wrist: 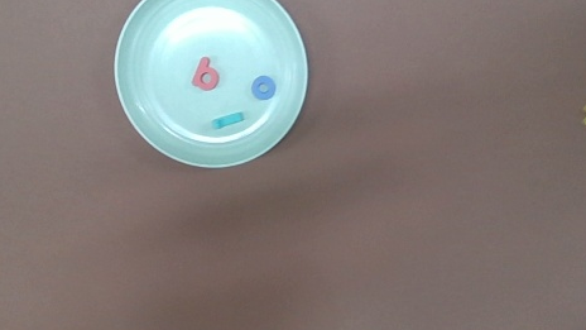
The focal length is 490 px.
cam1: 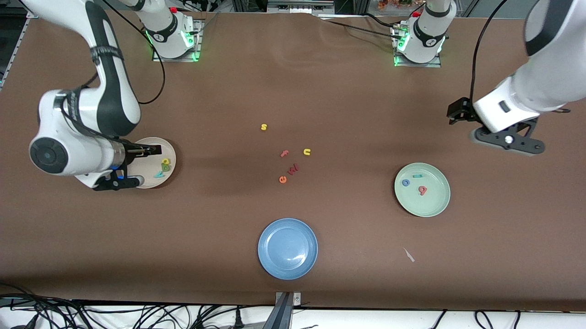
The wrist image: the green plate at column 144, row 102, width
approx. 19.7 centimetres

